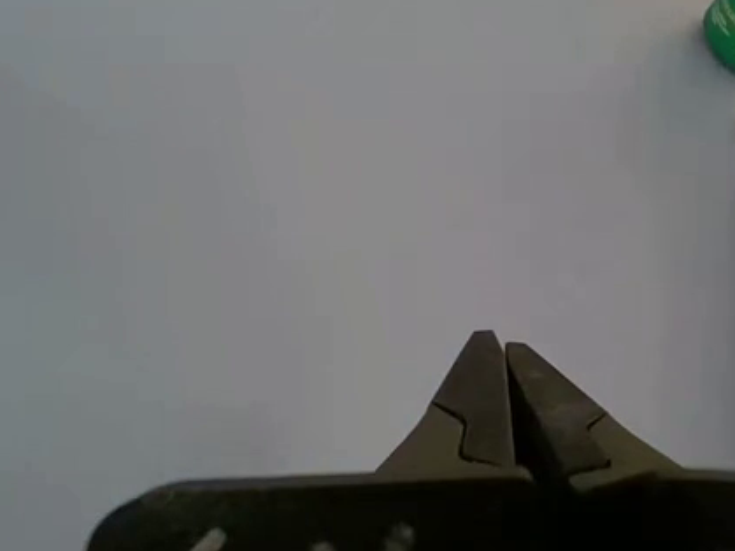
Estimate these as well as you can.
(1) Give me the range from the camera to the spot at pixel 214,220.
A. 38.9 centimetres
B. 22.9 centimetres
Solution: B
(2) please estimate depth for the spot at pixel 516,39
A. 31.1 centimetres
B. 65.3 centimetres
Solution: A
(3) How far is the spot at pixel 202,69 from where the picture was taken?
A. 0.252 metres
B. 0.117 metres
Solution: A
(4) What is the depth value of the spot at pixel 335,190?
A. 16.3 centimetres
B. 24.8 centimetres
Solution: B
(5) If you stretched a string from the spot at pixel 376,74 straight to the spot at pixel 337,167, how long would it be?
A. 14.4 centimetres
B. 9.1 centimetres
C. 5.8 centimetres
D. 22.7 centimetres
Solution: C
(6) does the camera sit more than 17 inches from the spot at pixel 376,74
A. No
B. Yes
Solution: A
